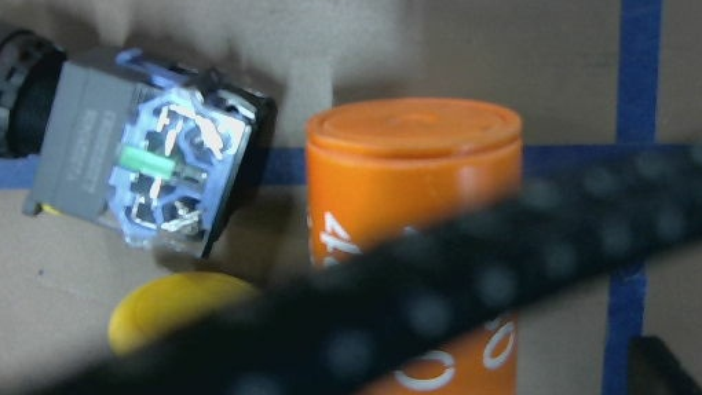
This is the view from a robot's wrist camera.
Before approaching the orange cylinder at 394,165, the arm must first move 0.015 m to the left and 0.056 m up.
